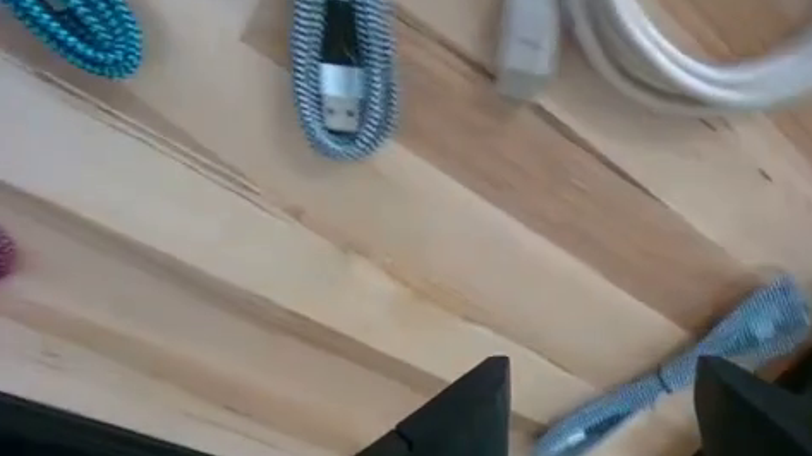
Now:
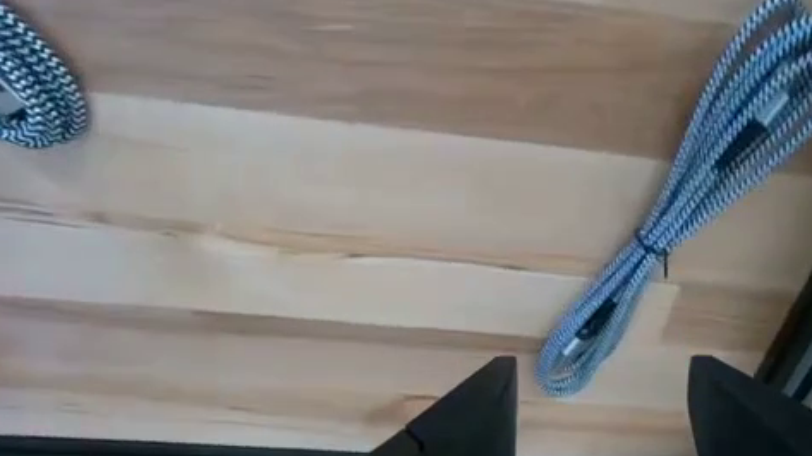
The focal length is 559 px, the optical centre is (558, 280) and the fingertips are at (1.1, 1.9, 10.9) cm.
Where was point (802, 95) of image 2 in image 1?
[782, 330]
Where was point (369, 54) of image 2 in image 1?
[584, 206]
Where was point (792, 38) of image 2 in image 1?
[785, 300]
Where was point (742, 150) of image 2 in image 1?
[743, 347]
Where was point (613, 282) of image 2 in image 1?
[631, 399]
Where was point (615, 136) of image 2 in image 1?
[671, 308]
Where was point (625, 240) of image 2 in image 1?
[643, 374]
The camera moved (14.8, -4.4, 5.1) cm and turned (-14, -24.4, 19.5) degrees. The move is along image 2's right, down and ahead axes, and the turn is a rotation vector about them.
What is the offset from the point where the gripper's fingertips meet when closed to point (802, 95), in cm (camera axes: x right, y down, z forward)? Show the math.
Same point in image 1: (782, 330)
Lens distortion: small
With the camera's turn undone = (782, 330) rotated by (14, 24.4, -19.5) degrees = (1130, 26)
Disparity in x = 1130 - 802 = 328 px
Pixels from centre = 1130 - 558 = 572 px
Depth = (focal length * move right - pixels from centre * move ahead) / disparity = (559 * 14.8 - 572 * 5.1) / 328 = (8273.2 - 2917.2) / 328 = 5356 / 328 = 16.3 cm
Right of the camera = (x - centre x) * depth / focal length = (802 - 558) * 16.3 / 559 = 7.1 cm
Down from the camera = (y - centre y) * depth / focal length = (95 - 280) * 16.3 / 559 = -5.4 cm
Offset = (right, down, depth) - fingertips = (7.1, -5.4, 16.3) - (1.1, 1.9, 10.9) = (6.0, -7.3, 5.4) cm
If I closed now, would that point be between the fingertips? no
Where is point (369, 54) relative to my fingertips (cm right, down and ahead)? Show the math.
Same point in image 1: (584, 206)
Lens distortion: small
With the camera's turn undone = (584, 206) rotated by (14, 24.4, -19.5) degrees = (791, -8)
Disparity in x = 791 - 369 = 422 px
Pixels from centre = 791 - 558 = 233 px
Depth = (focal length * move right - pixels from centre * move ahead) / disparity = (559 * 14.8 - 233 * 5.1) / 422 = (8273.2 - 1188.3) / 422 = 7084.9 / 422 = 16.8 cm
Right of the camera = (x - centre x) * depth / focal length = (369 - 558) * 16.8 / 559 = -5.7 cm
Down from the camera = (y - centre y) * depth / focal length = (54 - 280) * 16.8 / 559 = -6.8 cm
Offset = (right, down, depth) - fingertips = (-5.7, -6.8, 16.8) - (1.1, 1.9, 10.9) = (-6.8, -8.7, 5.9) cm
If I closed now, would that point be between the fingertips? no
